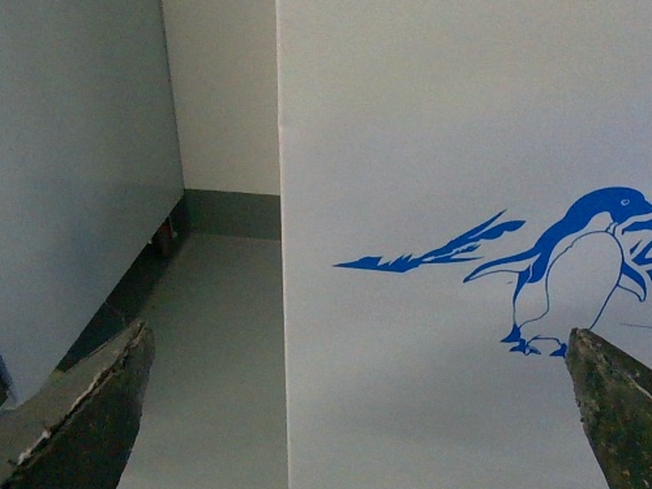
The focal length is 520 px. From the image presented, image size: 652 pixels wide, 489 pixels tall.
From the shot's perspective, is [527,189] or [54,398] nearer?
[54,398]

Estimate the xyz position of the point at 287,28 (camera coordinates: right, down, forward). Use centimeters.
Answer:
(-2.0, -11.4, 27.1)

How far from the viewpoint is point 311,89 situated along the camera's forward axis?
0.29 metres

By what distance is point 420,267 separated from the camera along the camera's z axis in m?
0.34

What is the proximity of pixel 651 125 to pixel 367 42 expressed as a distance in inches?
6.08

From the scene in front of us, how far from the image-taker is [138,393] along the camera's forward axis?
92 millimetres

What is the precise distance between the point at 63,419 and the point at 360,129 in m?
0.25

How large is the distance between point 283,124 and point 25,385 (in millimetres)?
504

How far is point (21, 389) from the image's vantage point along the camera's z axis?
596 mm

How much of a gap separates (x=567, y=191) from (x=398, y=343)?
6.13 inches

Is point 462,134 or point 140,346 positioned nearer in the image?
point 140,346

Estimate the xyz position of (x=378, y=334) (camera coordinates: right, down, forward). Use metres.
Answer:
(0.038, 0.065, 0.377)

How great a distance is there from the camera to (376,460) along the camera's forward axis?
453 millimetres

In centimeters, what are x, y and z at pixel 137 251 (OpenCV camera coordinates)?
(-31.7, 1.1, 86.7)

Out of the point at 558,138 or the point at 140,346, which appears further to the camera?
the point at 558,138

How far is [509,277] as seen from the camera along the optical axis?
1.095ft

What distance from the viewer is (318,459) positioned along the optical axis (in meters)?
0.47

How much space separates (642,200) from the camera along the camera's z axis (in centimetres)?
29.3

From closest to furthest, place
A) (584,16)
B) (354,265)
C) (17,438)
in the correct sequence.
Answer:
(17,438) → (584,16) → (354,265)

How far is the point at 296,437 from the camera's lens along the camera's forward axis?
45.6cm

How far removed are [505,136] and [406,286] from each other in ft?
0.39

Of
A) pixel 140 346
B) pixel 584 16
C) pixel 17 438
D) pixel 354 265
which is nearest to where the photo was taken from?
pixel 17 438

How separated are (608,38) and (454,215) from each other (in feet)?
0.40
